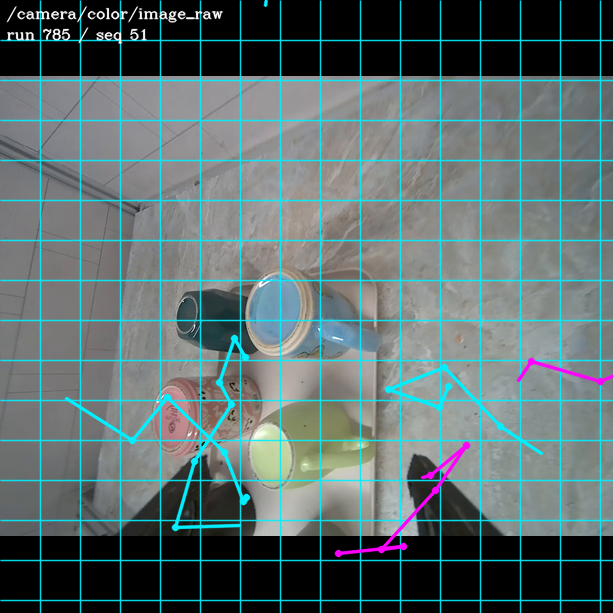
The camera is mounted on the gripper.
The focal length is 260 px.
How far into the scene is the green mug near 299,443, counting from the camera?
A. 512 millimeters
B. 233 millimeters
B
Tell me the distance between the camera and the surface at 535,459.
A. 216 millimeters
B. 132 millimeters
A
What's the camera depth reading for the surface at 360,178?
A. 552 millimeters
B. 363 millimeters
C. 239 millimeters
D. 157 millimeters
B
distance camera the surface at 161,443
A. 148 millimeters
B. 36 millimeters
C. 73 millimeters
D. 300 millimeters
D
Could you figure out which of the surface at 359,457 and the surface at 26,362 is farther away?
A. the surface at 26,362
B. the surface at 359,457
A
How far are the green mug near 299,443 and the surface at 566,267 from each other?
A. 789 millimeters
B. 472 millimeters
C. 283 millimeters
C
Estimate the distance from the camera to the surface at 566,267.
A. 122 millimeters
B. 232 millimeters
B
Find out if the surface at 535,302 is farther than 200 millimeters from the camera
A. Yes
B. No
A
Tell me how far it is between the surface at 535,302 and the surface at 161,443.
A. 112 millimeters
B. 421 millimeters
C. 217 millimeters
B
